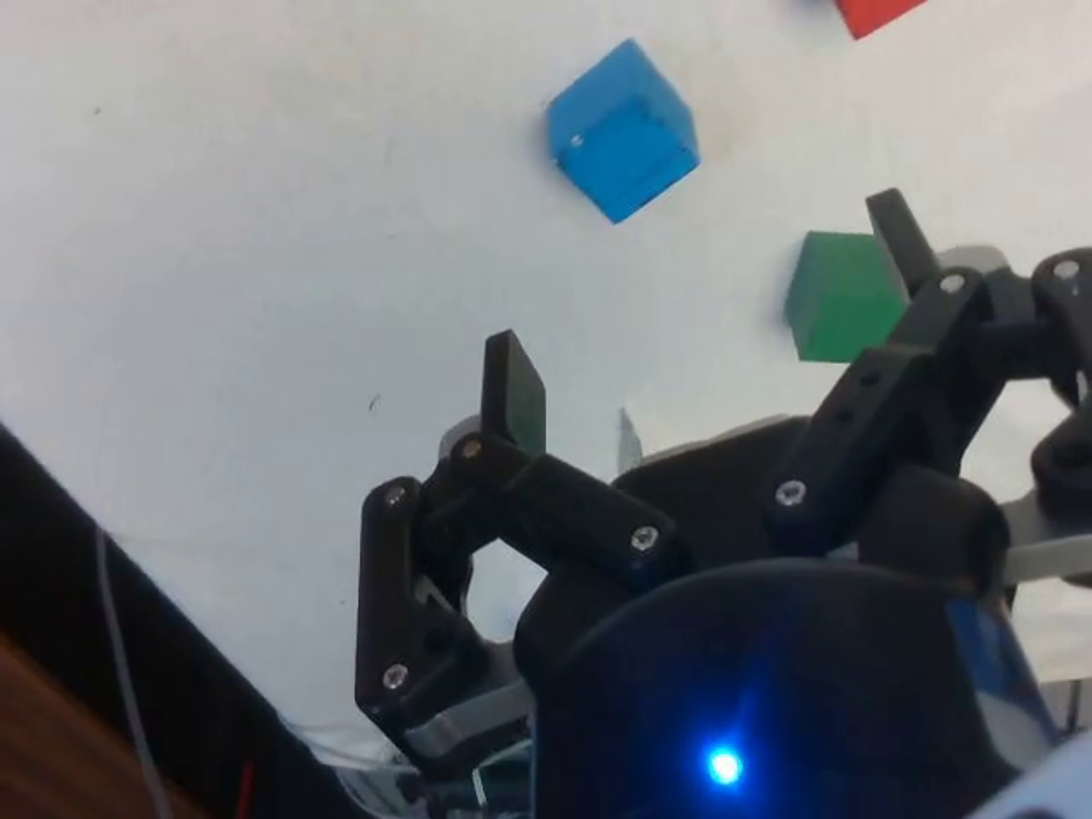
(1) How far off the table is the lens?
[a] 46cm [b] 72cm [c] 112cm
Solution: a
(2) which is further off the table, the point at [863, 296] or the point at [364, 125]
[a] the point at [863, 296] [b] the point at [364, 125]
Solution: a
